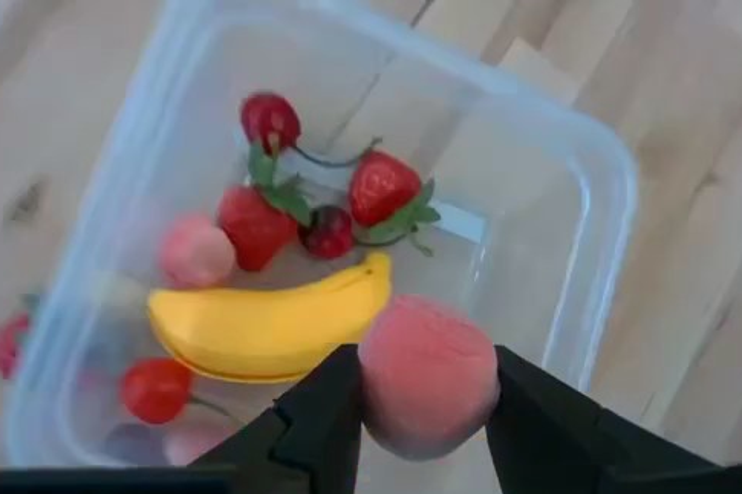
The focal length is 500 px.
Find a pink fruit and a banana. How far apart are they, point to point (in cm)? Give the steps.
Pink fruit: pixel (427, 375), depth ≈ 8.9 cm
Banana: pixel (265, 325), depth ≈ 16.3 cm
Gap across the image ≈ 4.6 cm
Depth gap = 16.3 - 8.9 = 7.4 cm
Distance = √(gap across the image² + depth gap²) = √(4.6² + 7.4²) = 8.7 cm
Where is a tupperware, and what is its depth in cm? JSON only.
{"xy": [600, 216], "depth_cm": 24.0}
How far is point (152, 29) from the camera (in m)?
0.191
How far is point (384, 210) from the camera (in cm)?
18.9
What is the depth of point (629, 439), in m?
0.064
